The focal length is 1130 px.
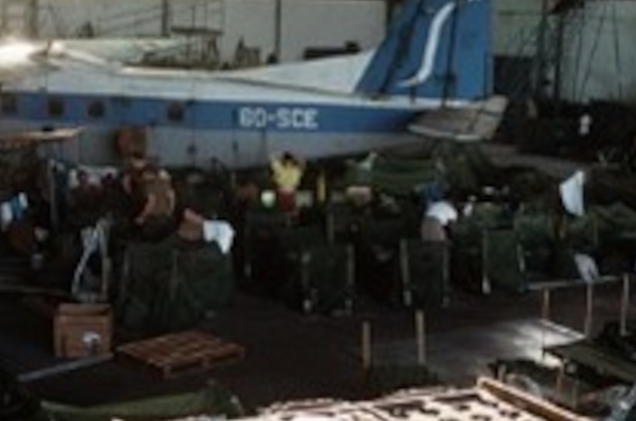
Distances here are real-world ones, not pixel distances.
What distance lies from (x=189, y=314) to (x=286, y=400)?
9.99ft

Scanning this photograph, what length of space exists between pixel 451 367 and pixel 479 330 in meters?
1.70

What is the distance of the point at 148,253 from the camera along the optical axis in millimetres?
14363

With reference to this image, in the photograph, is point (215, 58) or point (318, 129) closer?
point (318, 129)

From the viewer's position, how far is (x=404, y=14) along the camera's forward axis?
20990 mm

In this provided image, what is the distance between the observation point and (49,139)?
19.5 meters

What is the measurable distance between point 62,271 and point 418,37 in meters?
8.57

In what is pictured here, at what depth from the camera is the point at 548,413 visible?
4.63 metres

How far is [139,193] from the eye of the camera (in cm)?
1688

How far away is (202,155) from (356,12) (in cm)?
1833

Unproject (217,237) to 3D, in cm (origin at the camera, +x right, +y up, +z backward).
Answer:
(-136, -38, -1547)

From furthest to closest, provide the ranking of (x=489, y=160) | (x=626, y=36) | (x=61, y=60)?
(x=626, y=36)
(x=489, y=160)
(x=61, y=60)

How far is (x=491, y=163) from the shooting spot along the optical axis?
24252 millimetres

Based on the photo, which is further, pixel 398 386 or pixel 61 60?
pixel 61 60

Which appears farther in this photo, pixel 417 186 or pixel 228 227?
pixel 417 186

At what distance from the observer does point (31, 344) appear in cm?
1359

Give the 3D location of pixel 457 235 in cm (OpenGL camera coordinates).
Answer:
(208, -37, -1669)

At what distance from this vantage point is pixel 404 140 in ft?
72.4

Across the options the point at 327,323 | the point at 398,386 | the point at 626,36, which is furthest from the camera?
the point at 626,36

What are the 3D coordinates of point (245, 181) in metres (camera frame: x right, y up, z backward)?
(-1.28, 0.50, -20.24)

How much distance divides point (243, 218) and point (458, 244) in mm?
3255

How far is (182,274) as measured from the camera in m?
14.5

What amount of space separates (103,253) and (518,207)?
7.26 metres
